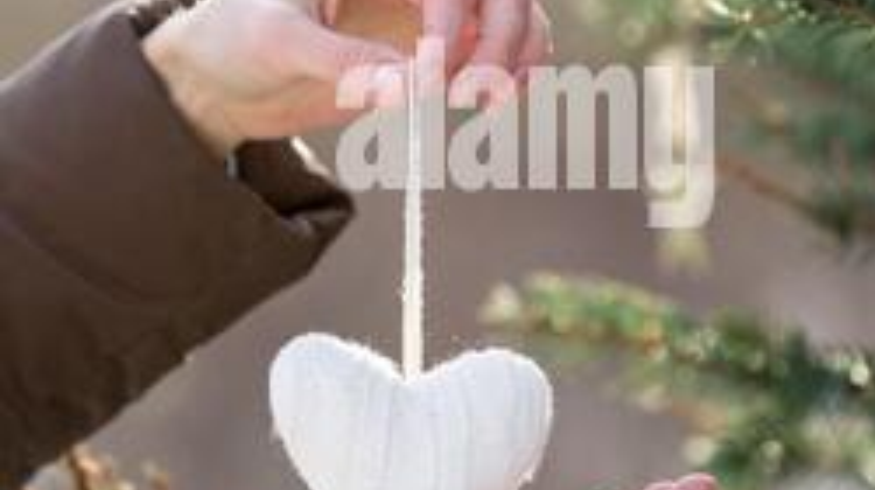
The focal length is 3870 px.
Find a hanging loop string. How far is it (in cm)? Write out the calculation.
Pixel: (414, 232)
Opposite edges: (411, 379), (414, 57)
Apparent size = √((414 − 411)² + (379 − 57)²) = 322 px
Real size ≈ 12.2 cm
Distance from the camera = focal length × real size ÷ apparent size = 3870 × 12.2 ÷ 322 = 146.6 cm
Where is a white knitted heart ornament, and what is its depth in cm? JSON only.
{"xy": [411, 425], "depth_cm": 142.6}
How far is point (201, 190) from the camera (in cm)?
167.6
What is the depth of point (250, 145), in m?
1.712
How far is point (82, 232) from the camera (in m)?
1.681
